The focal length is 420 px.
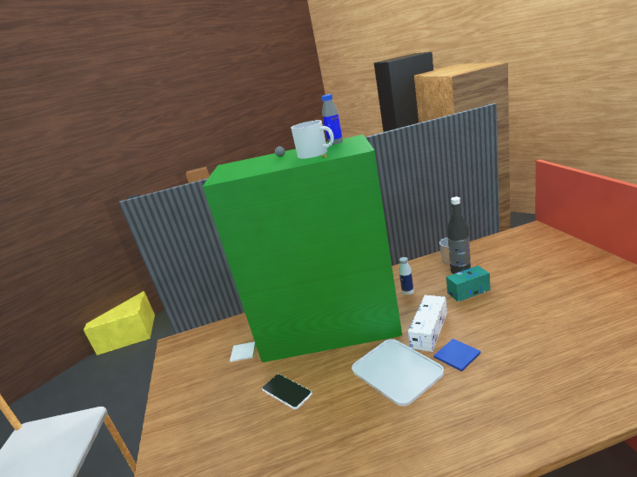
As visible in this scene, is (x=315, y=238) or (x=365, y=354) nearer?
(x=315, y=238)

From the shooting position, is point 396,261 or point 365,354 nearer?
point 365,354

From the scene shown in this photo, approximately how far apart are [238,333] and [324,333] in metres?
0.388

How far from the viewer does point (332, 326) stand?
133.0 cm

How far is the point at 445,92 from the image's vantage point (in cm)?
244.2

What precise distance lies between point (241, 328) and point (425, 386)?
2.392 ft

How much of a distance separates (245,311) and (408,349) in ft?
1.684

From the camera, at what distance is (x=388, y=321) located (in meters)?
1.330

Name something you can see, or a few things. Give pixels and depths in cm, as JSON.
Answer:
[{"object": "box", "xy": [427, 323], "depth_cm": 128.0}, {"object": "tray", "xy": [398, 372], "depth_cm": 121.0}, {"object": "bottle", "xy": [405, 276], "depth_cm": 152.6}, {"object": "phone", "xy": [286, 391], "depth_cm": 122.6}]

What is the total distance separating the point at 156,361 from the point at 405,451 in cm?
94.7

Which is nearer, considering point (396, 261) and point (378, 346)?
point (378, 346)

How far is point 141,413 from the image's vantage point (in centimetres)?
248.5

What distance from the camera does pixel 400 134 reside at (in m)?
1.891

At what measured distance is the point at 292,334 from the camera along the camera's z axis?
133.7cm

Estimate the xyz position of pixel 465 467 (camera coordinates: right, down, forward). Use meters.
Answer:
(0.322, 0.502, 0.917)

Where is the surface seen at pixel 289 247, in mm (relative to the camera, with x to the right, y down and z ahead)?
(-84, 25, 1213)

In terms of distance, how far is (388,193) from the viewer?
1980 mm

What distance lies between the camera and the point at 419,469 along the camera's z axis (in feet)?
3.063
